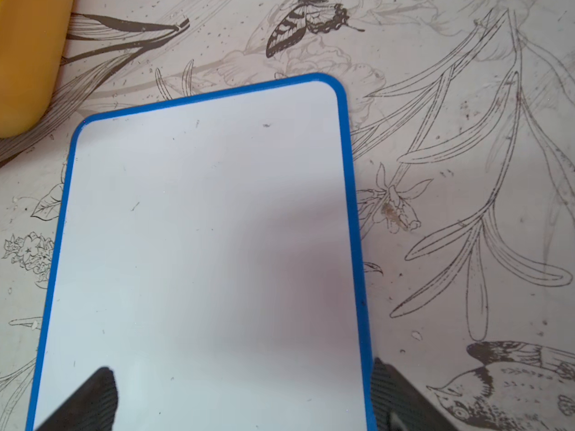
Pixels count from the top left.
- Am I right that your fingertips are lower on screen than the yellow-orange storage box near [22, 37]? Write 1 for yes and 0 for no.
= 1
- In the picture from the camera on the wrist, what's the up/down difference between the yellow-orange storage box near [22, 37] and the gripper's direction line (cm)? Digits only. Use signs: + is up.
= 9.4
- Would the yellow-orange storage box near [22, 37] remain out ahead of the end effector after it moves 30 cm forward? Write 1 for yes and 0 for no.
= 0
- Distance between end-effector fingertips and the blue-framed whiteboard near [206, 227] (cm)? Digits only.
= 11.7
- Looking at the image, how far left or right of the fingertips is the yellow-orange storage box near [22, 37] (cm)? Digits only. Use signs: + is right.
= -16.6
